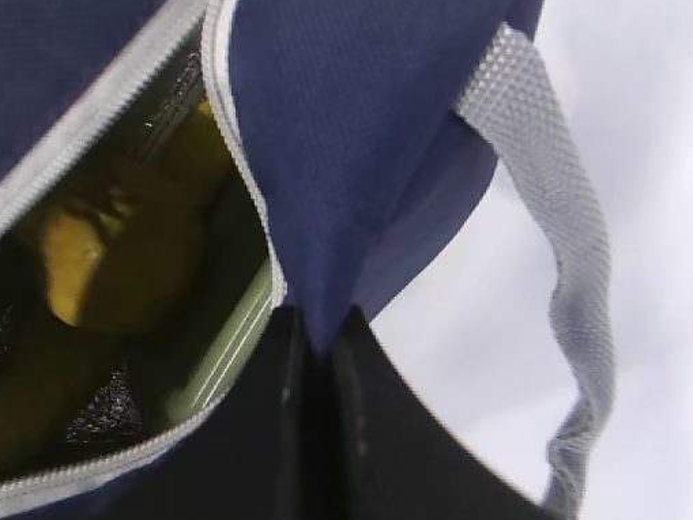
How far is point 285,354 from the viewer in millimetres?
97

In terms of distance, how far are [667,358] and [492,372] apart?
0.086 metres

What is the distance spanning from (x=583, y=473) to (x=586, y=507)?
0.057 feet

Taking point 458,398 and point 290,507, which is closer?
point 290,507

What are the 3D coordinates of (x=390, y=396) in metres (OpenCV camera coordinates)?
(0.006, 0.018, 0.088)

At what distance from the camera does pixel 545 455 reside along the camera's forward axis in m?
0.342

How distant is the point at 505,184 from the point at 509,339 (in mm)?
78

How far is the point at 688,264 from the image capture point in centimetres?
34.3

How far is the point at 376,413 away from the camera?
0.084 meters

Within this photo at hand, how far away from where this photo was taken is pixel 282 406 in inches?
3.35

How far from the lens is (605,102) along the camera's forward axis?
0.343 m

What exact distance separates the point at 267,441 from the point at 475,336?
0.274 meters

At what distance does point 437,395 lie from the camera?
341mm

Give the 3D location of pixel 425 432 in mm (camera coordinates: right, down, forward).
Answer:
(9, 20, 81)

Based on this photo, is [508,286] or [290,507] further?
[508,286]

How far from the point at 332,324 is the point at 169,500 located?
44mm

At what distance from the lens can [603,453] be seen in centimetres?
34.3

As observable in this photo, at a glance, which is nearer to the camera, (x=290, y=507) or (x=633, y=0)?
(x=290, y=507)

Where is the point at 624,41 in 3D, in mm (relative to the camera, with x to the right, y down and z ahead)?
(142, -112, 343)

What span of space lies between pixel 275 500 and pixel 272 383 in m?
0.025

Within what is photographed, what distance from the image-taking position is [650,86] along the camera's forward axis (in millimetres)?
343
